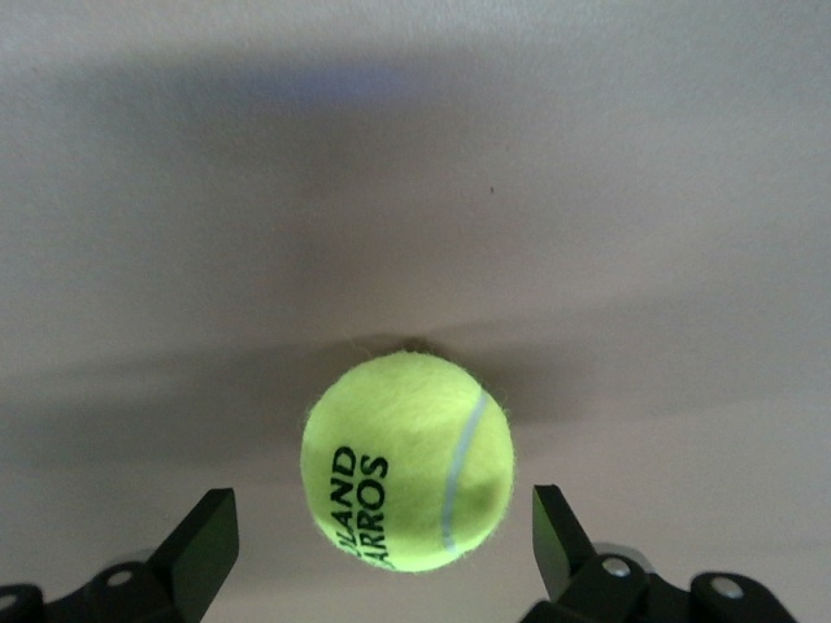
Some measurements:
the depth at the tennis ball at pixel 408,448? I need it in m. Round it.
0.14 m
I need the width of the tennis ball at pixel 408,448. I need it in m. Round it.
0.06 m
